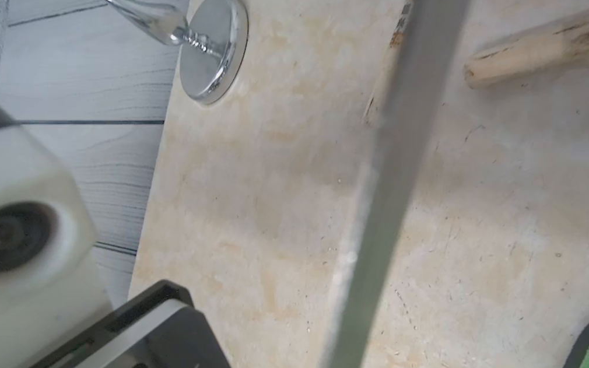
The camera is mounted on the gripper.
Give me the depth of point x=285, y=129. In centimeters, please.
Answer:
46.1cm
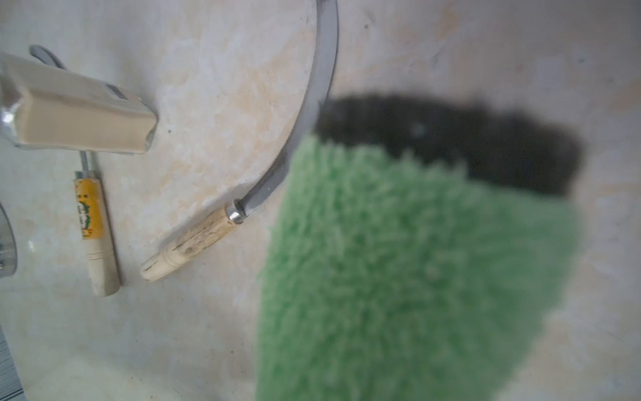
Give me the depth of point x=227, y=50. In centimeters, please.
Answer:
17.1cm
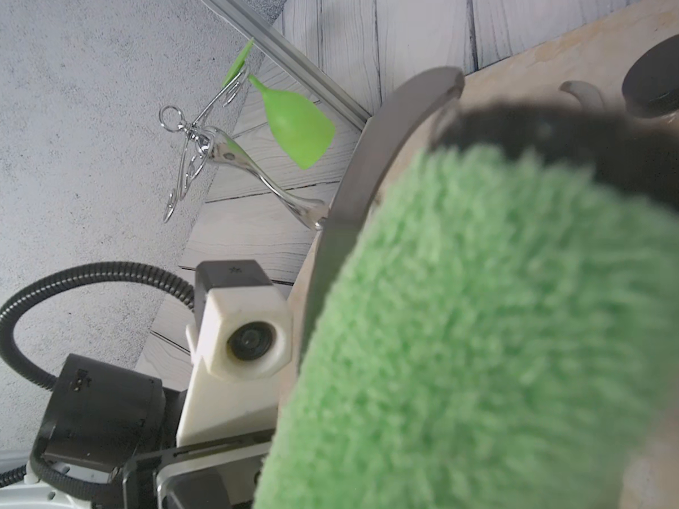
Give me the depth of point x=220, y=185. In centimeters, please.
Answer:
71.6cm
